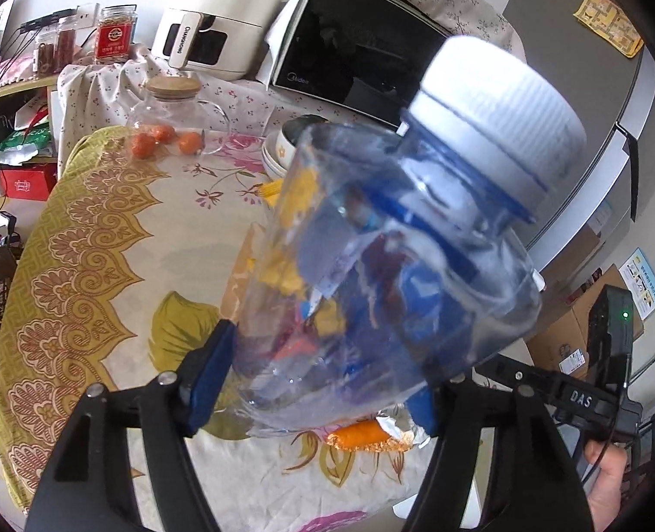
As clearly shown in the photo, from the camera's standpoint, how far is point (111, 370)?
0.492ft

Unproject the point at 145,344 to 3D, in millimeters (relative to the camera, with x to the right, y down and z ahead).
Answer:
(-152, 68, 180)

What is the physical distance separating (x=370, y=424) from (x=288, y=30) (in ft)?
1.79

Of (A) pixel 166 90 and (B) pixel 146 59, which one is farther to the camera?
(B) pixel 146 59

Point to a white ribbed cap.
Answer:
(496, 118)

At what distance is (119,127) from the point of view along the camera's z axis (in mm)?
320

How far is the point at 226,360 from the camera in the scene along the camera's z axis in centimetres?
9.5

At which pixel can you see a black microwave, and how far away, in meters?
(356,57), 0.365 meters

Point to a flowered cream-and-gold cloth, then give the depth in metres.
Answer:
(83,261), 0.185 metres

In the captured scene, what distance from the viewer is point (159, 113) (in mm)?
258

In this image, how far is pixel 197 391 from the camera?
0.229 ft

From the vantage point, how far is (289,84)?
0.38 m

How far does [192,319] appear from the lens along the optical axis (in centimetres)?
21.5

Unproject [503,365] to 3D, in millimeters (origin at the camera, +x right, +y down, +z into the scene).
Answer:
(119, 67, 140)

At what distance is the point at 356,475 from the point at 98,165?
499 mm

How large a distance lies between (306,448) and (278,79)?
512mm

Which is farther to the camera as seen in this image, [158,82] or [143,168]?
[143,168]

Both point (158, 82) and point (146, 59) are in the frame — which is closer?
point (158, 82)

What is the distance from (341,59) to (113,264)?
0.47 metres

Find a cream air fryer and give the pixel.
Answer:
(209,36)

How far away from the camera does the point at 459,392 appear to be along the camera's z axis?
0.07 m
